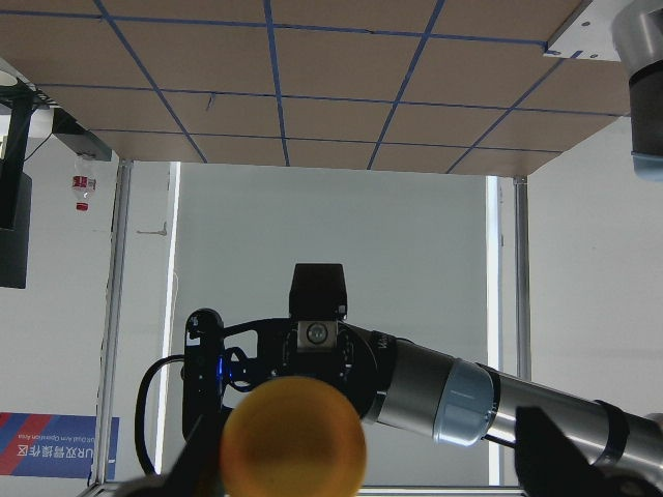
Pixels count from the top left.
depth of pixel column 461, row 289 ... 259.7 cm
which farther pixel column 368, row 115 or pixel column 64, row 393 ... Pixel column 64, row 393
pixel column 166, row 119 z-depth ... 110.0 cm
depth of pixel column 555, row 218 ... 260.0 cm
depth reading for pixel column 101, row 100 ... 100.6 cm
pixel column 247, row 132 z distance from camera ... 116.1 cm
